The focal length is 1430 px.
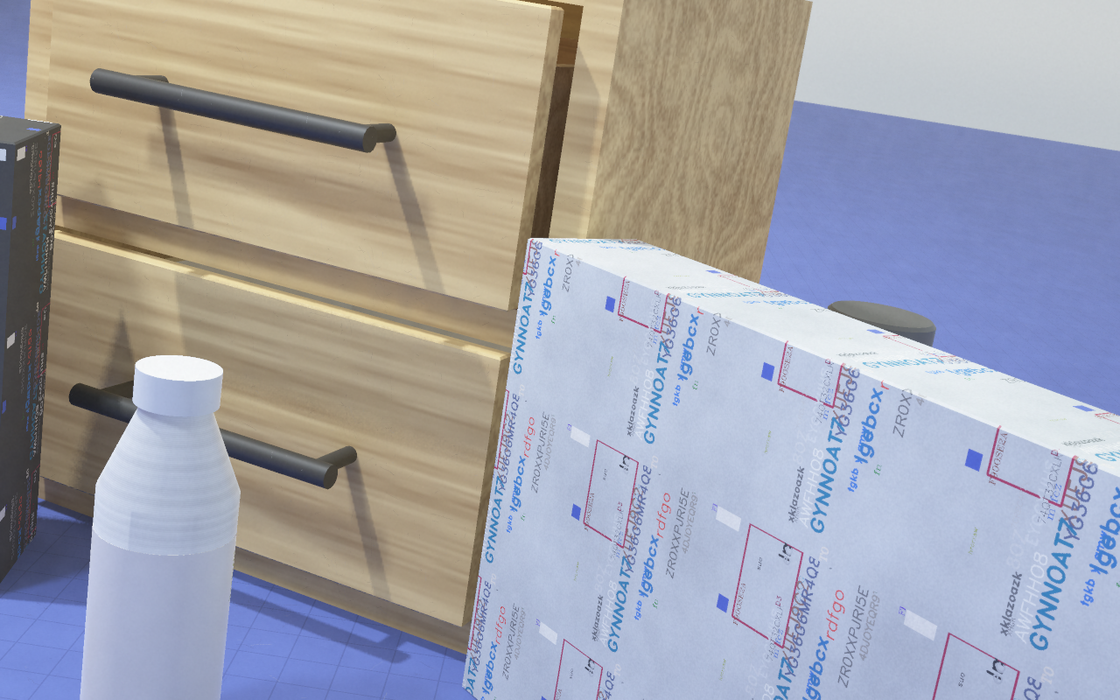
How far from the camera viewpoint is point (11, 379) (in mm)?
622

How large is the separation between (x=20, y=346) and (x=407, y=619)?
211 millimetres

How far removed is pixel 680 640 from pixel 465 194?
8.14 inches

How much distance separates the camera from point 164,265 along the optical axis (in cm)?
67.0

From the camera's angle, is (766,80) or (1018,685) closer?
(1018,685)

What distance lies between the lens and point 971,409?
0.411 metres

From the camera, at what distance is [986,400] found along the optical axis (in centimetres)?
42.4

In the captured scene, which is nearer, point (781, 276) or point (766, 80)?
point (766, 80)

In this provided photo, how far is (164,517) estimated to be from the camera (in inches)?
19.33

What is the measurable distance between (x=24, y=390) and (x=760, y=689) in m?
0.365

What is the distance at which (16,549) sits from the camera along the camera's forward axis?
2.186 feet

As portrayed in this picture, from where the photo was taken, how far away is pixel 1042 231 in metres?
2.481

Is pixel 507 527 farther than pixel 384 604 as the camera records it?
No

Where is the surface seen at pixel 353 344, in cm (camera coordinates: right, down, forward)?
(-9.2, -0.3, 63.2)

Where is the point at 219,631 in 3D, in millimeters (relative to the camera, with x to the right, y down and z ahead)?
(-124, 102, 521)

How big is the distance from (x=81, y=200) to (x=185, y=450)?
238 mm

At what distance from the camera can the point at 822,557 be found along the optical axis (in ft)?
1.483
